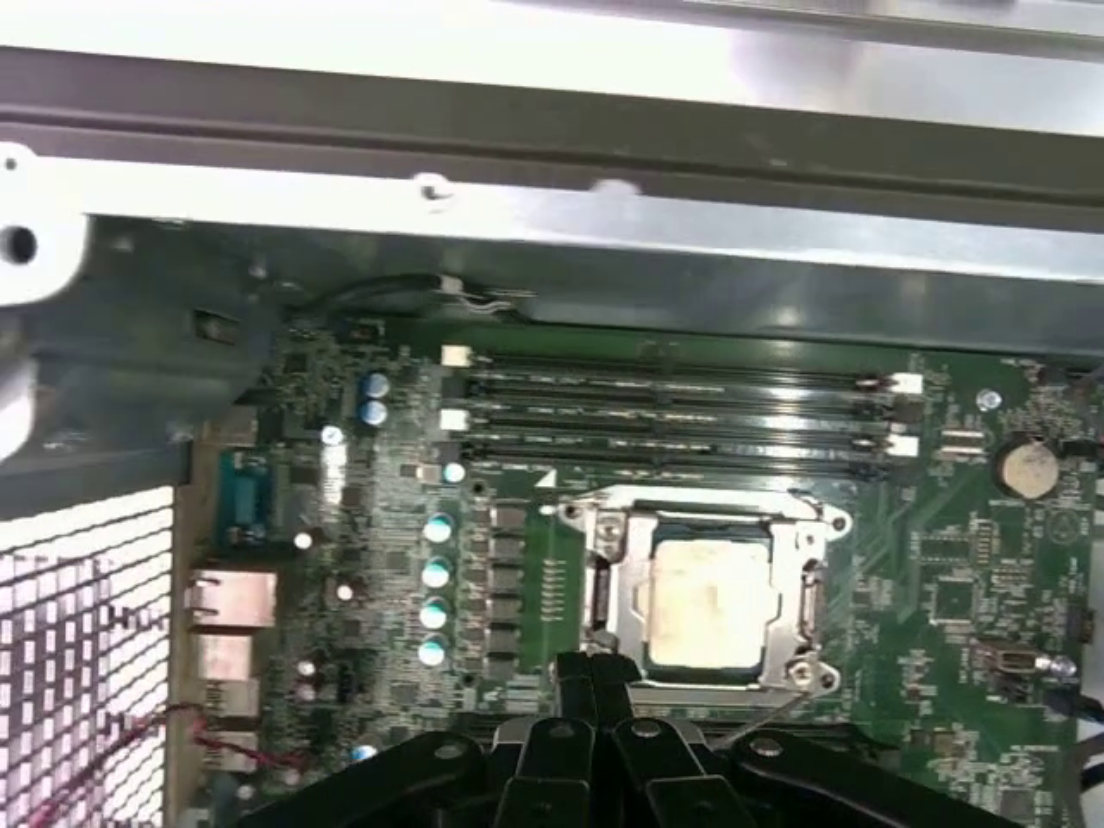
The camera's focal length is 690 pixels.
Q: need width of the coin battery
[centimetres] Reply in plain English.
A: It's about 2.3 centimetres across.
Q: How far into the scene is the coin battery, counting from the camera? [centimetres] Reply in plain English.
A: About 23.7 centimetres.
